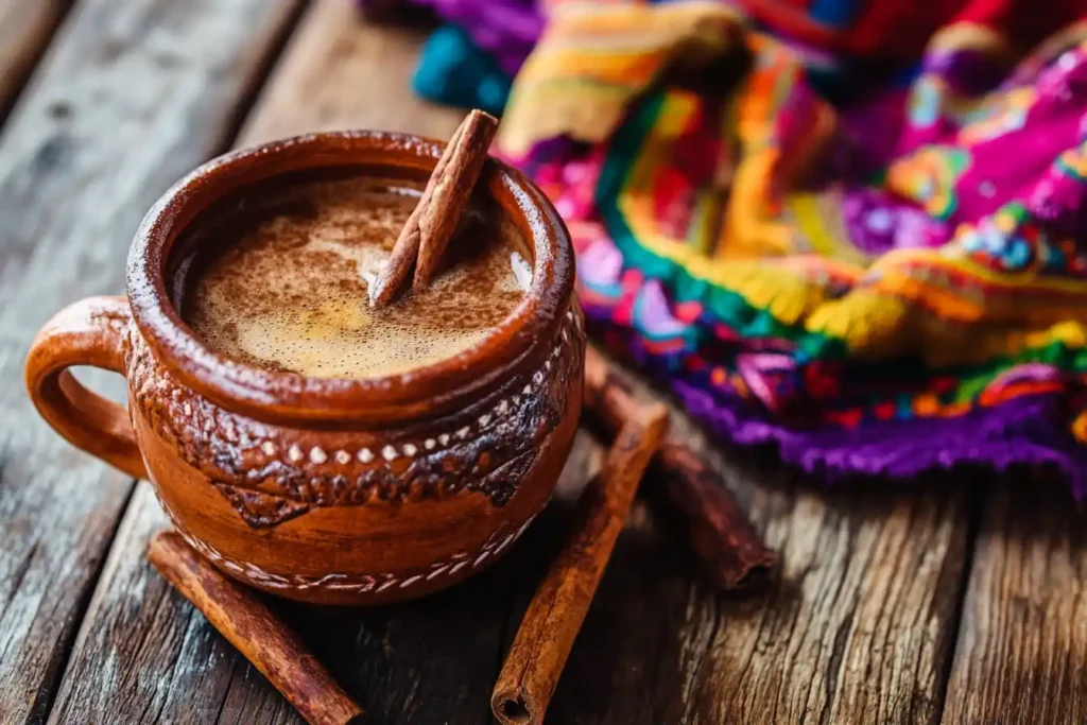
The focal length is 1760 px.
the brown clay pot near [326, 437], width
In cm, please. Maybe 11.6cm.
I'm about to grab the cinnamon stick on table near [687, 487]. How wide is it? In cm, please. Best guess: 1.4cm.
Guess the length of the mug rim near [346, 392]. In cm, please. 9.2cm or so.
Judging from the image, how far is the hot coffee drink near [327, 277] from the brown clay pot near [326, 437]? In cm, please. Best guess: 5.8cm.
